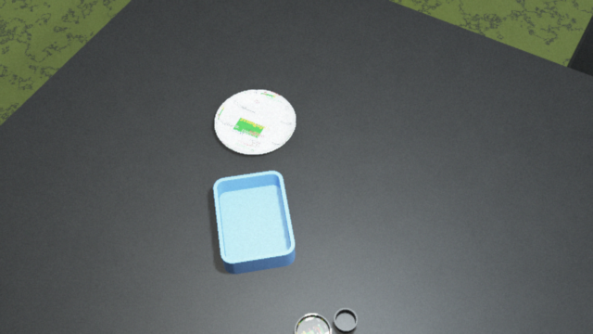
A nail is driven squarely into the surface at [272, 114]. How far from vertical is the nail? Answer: 0°
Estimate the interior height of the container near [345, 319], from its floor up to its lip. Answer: 0.6 inches
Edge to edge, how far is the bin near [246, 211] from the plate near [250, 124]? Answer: 2.3 inches
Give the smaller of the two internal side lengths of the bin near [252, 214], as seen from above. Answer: 4.6 inches
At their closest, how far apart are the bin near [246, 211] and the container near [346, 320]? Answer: 4.8 inches
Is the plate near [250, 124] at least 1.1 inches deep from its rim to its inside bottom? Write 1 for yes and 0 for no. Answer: 0
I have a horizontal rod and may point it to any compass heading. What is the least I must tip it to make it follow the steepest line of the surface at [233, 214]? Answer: 0°
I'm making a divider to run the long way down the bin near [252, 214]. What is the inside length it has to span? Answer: 6.3 inches
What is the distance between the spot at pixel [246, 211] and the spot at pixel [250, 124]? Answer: 8.0 inches
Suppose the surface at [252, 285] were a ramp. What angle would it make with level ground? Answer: 0°
